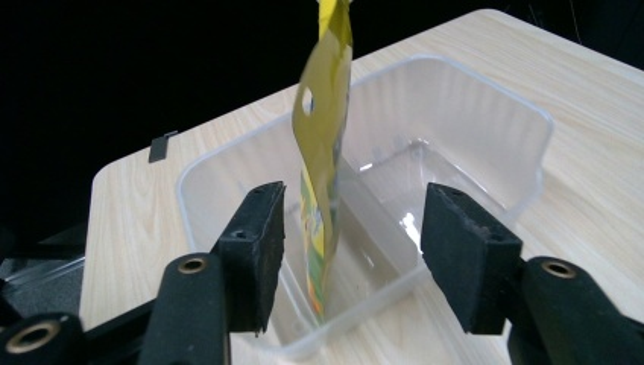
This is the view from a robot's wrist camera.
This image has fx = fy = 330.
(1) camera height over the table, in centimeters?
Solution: It's 24.8 cm up.
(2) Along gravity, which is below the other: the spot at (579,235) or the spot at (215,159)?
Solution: It's the spot at (579,235).
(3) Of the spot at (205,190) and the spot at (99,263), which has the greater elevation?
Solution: The spot at (205,190) is higher.
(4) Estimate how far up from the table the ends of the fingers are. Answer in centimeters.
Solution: The tips are 15.8 cm up.
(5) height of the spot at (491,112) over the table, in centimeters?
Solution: Its height is 7.3 cm.
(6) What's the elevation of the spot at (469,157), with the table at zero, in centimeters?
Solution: Its height is 1.6 cm.
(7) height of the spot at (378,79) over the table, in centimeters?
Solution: It's 8.6 cm up.
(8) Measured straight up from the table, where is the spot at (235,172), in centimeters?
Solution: Its height is 6.6 cm.
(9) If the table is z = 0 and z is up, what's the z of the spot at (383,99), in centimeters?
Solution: Its height is 6.6 cm.
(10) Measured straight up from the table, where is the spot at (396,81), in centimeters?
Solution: It's 7.7 cm up.
